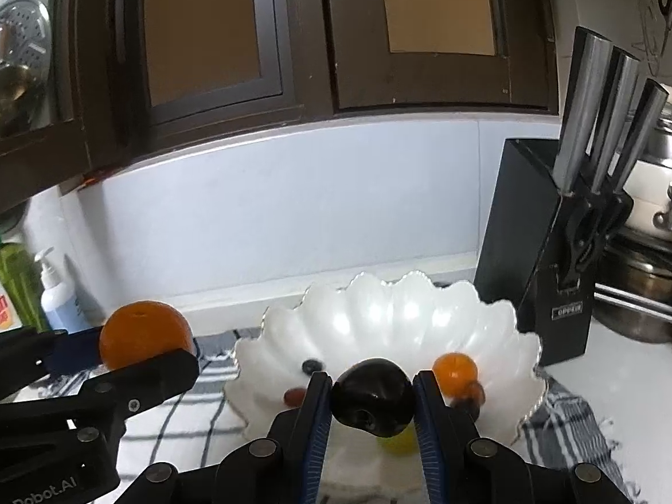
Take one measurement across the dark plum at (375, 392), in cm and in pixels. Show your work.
Real span ≈ 2.6 cm
Opposite edges: (362, 430), (388, 360)
Span in pixels = √((388 − 362)² + (430 − 360)²) = 75 px
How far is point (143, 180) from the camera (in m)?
0.37
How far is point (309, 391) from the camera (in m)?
0.11
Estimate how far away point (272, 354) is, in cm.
35.7
